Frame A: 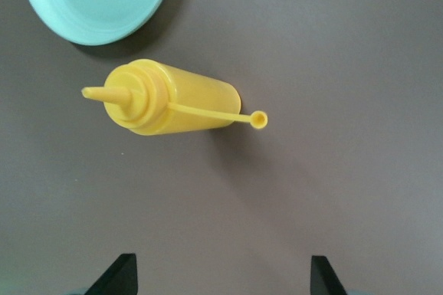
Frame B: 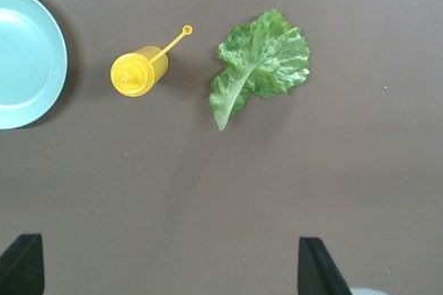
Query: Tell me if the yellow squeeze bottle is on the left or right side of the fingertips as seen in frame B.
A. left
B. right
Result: A
